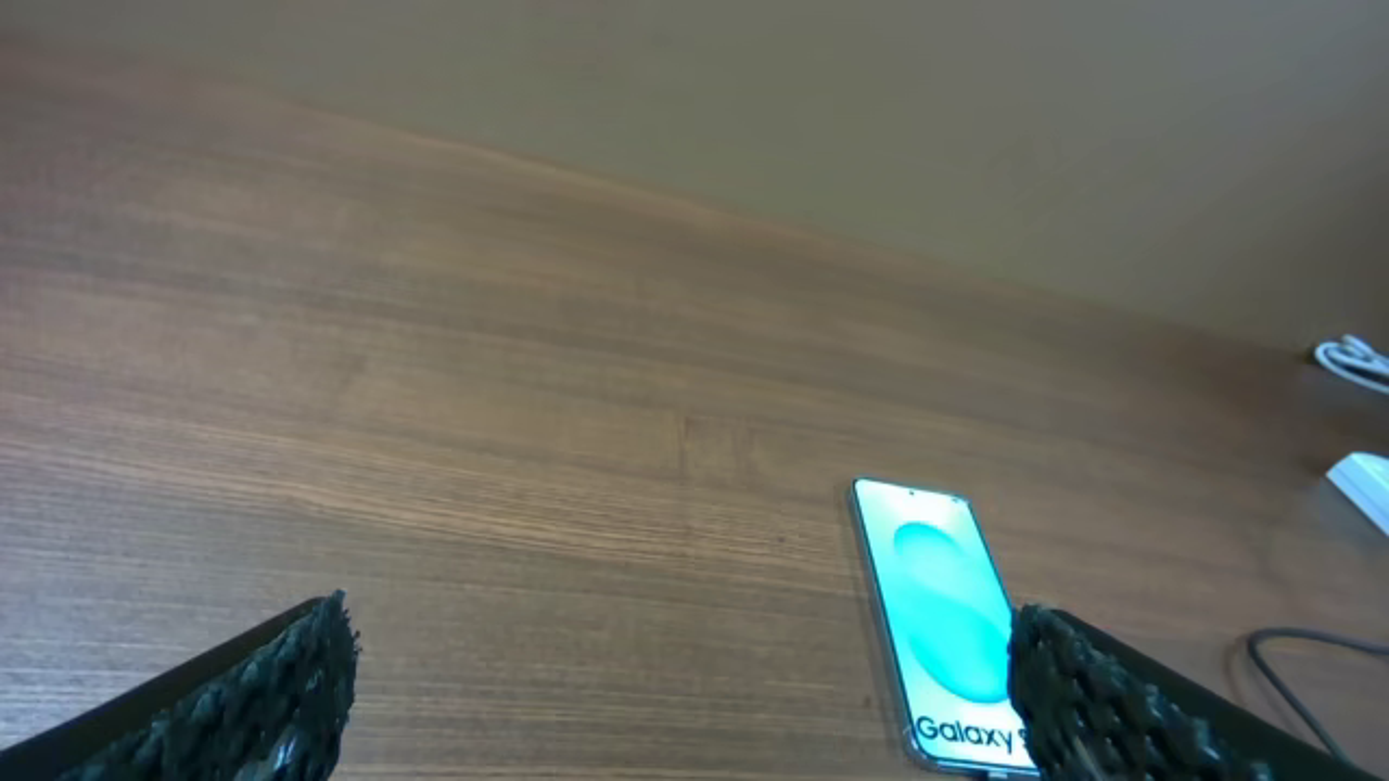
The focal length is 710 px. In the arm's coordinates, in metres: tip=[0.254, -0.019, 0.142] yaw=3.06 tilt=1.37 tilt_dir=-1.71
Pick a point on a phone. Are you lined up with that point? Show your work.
Phone: at (943, 597)
Spot straight below the gripper: below the picture
Gap right in the picture ≈ 0.164 m
Gap up in the picture ≈ 0.142 m
Picture right, in the arm's axes = (cos(yaw), sin(yaw)) = (cos(3.06), sin(3.06)) = (-0.997, 0.082)
Picture up, in the arm's axes = (-sin(yaw), cos(yaw)) = (-0.082, -0.997)
Move = gap right · picture right + gap up · picture up = 0.164 · (-0.997, 0.082) + 0.142 · (-0.082, -0.997) = (-0.175, -0.128) m
Goal = tip + move = (0.254, -0.019) + (-0.175, -0.128) = (0.079, -0.147) m
Distance to move = √((-0.175)² + (-0.128)²) = 0.217 m
Lined up (within 0.02 m)? 0.217 ≥ 0.02, so no
